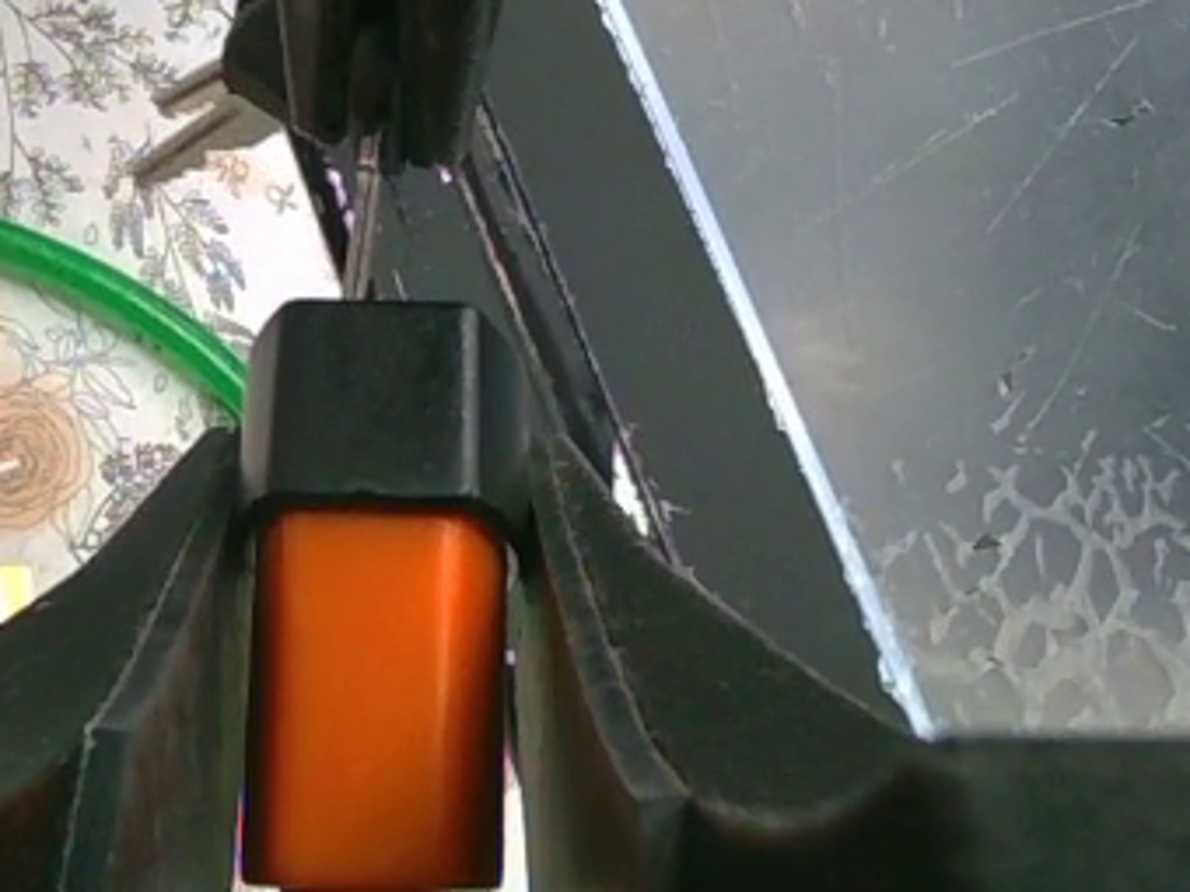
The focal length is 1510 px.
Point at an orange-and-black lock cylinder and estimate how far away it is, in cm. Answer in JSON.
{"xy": [390, 404], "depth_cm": 11.0}
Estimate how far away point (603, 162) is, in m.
0.499
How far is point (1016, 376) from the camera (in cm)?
52.9
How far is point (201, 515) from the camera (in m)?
0.116
